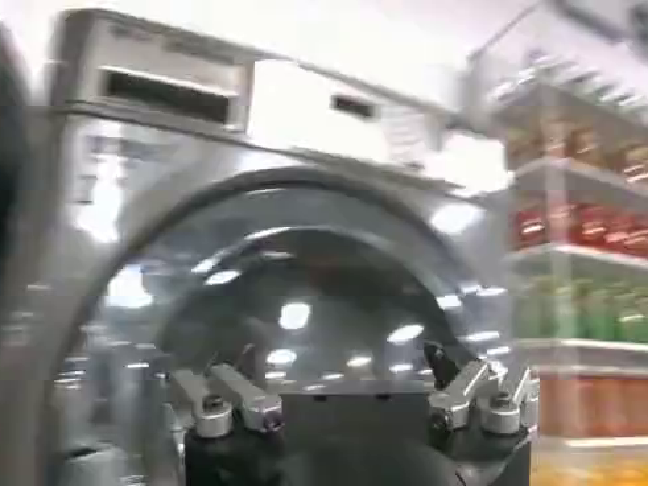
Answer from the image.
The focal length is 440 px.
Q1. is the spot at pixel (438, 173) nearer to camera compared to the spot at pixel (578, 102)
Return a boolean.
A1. true

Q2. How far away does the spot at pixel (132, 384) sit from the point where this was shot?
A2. 17.9 inches

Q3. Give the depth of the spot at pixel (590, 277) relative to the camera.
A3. 71.3 inches

